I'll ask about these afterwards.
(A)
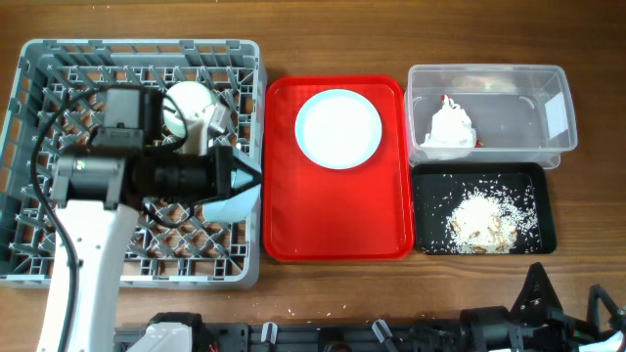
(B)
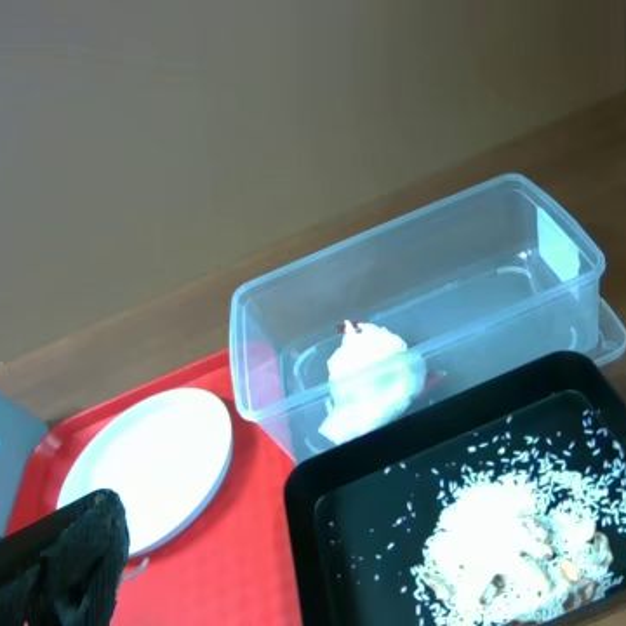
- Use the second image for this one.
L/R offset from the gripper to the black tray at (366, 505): 1.0 in left
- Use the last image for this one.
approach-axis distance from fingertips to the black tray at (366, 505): 11.0 in
